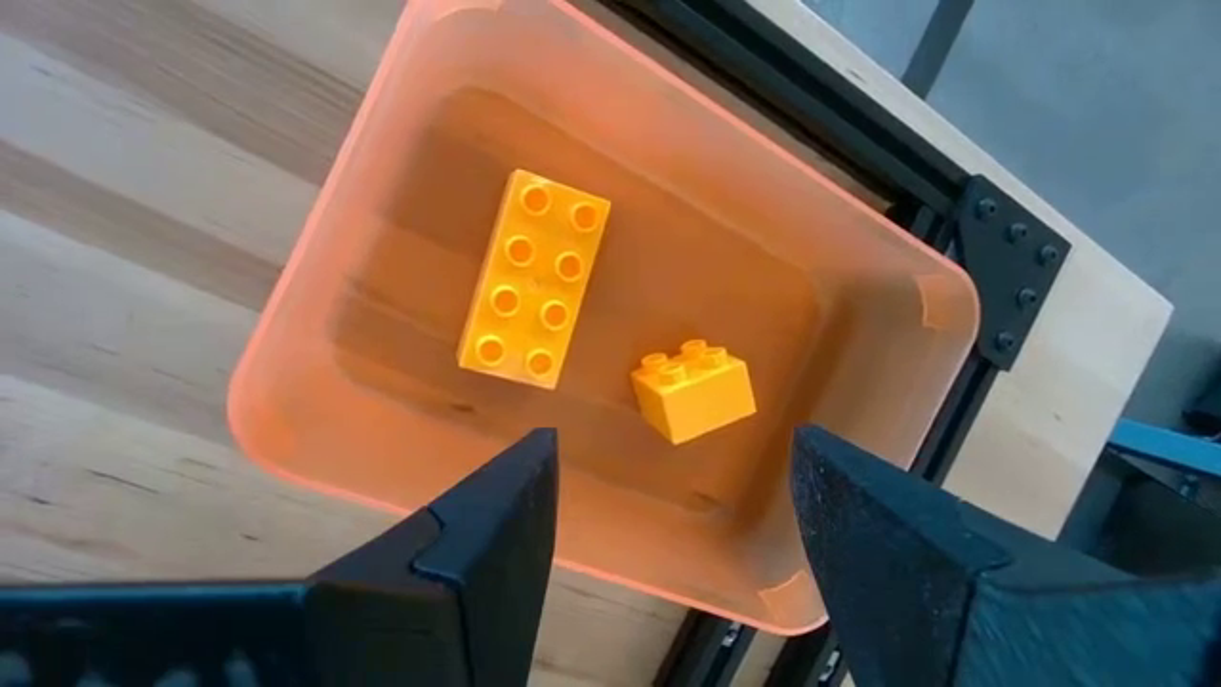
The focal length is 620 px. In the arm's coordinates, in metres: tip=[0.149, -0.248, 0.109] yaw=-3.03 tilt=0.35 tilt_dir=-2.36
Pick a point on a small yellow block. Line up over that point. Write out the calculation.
Small yellow block: at (693, 384)
Where the gripper would land: (573, 358)
Error right in the picture: about 0.038 m
Error up in the picture: about -0.009 m
Picture right, in the arm's axes = (cos(yaw), sin(yaw)) = (cos(-3.03), sin(-3.03)) = (-0.994, -0.111)
Picture up, in the arm's axes = (-sin(yaw), cos(yaw)) = (0.111, -0.994)
Move = error right * picture right + error up * picture up = 0.038 * (-0.994, -0.111) + (-0.009) * (0.111, -0.994) = (-0.039, 0.005) m
Goal = tip + move = (0.149, -0.248) + (-0.039, 0.005) = (0.110, -0.243) m
Length of the move = sqrt((-0.039)^2 + 0.005^2) = 0.039 m
Lined up already (within 0.02 m)? 0.039 >= 0.02, so no
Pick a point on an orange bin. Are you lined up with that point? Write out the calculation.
Orange bin: at (752, 264)
Where the gripper would land: (573, 358)
Error right in the picture: about 0.076 m
Error up in the picture: about 0.030 m
Picture right, in the arm's axes = (cos(yaw), sin(yaw)) = (cos(-3.03), sin(-3.03)) = (-0.994, -0.111)
Picture up, in the arm's axes = (-sin(yaw), cos(yaw)) = (0.111, -0.994)
Move = error right * picture right + error up * picture up = 0.076 * (-0.994, -0.111) + 0.030 * (0.111, -0.994) = (-0.072, -0.038) m
Goal = tip + move = (0.149, -0.248) + (-0.072, -0.038) = (0.077, -0.286) m
Length of the move = sqrt((-0.072)^2 + (-0.038)^2) = 0.081 m
Lined up (within 0.02 m)? 0.081 >= 0.02, so no
